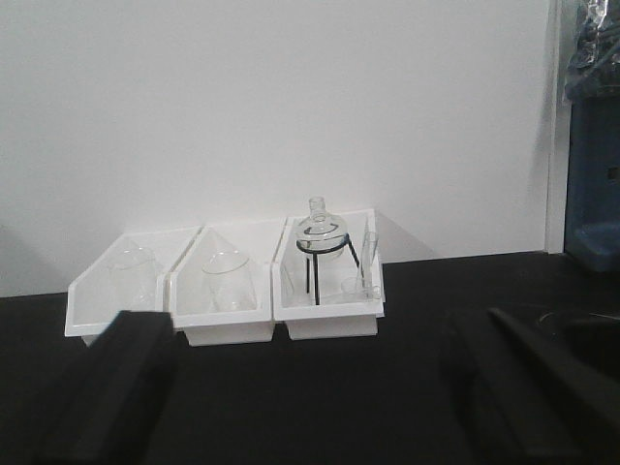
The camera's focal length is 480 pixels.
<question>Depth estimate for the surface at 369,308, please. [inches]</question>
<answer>Relative to the camera, the surface at 369,308 sits at a depth of 25.5 in.</answer>
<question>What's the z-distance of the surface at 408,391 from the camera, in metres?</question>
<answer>Seen from the camera, the surface at 408,391 lies at a depth of 0.583 m.</answer>
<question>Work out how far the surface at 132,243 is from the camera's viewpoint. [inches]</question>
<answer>The surface at 132,243 lies at roughly 34.8 in from the camera.</answer>
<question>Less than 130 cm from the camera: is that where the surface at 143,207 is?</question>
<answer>Yep.</answer>
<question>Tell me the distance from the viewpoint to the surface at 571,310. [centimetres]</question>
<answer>Looking through the camera, the surface at 571,310 is about 67.8 cm away.</answer>
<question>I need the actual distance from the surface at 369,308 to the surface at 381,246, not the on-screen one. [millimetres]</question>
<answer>The surface at 369,308 and the surface at 381,246 sit about 233 mm from each other.</answer>
